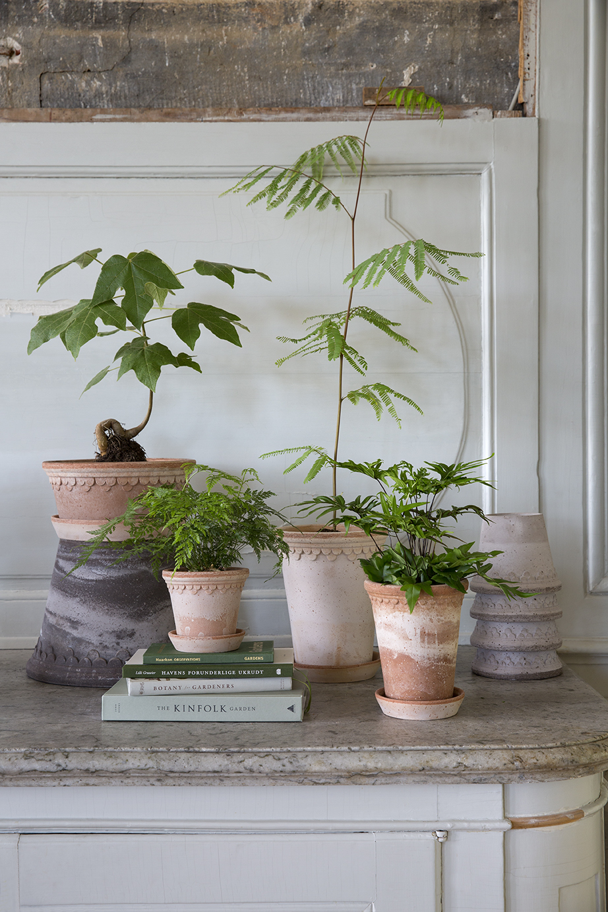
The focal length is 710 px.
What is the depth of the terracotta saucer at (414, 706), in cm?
97.5
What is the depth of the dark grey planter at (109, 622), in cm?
118.7
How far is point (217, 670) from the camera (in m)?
0.992
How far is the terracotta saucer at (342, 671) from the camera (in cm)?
119.2
